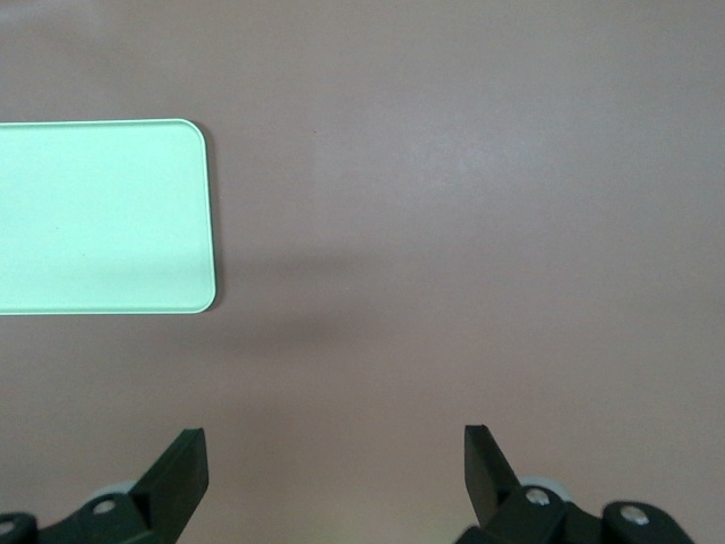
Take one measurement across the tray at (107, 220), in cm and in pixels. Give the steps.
Actual span ≈ 26.8 cm
Edge pixels: (106, 122), (107, 313)
Span in pixels = √((107 − 106)² + (313 − 122)²) = 191 px
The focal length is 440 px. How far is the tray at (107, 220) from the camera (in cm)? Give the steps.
Distance from the camera = focal length × actual span ÷ span in pixels = 440 × 26.8 ÷ 191 = 61.7 cm
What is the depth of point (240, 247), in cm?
61.3
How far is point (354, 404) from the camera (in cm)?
64.7
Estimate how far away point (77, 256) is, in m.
0.619
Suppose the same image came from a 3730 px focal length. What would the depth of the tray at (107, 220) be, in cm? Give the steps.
Distance from the camera = focal length × actual span ÷ span in pixels = 3730 × 26.8 ÷ 191 = 523.4 cm
